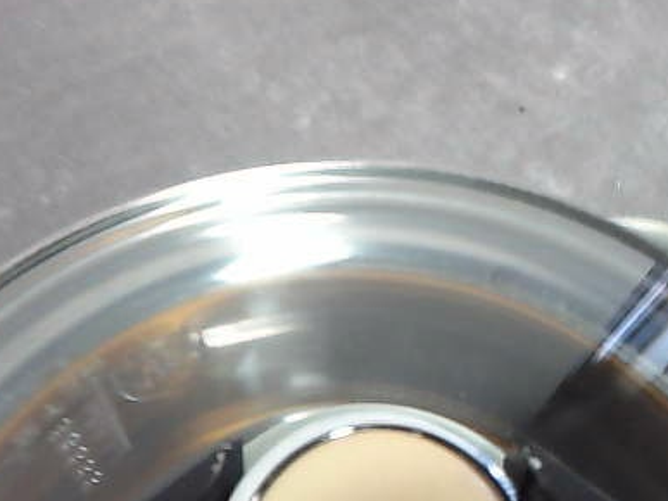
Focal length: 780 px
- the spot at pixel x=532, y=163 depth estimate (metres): 0.423
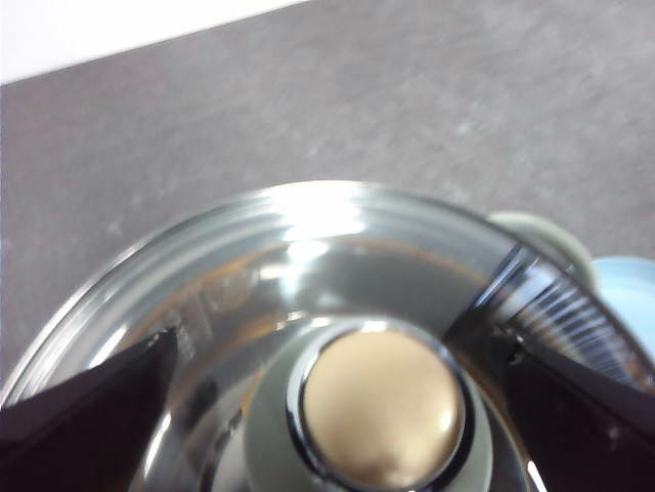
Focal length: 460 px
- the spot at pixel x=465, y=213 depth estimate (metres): 0.221
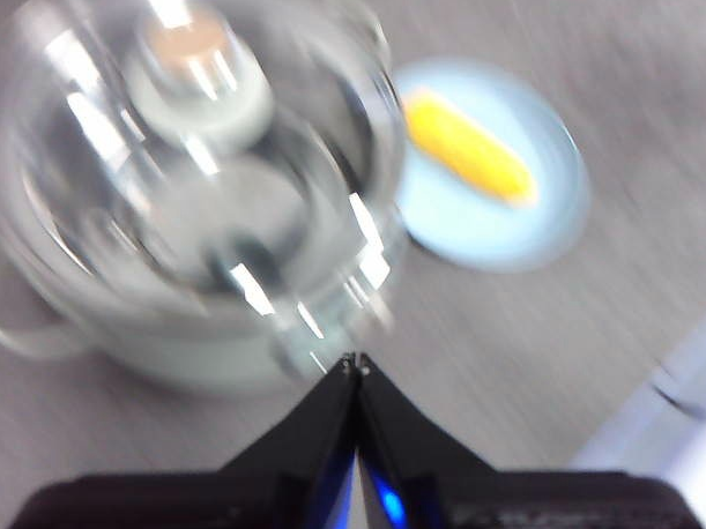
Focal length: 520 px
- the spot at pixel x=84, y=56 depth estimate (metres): 0.331
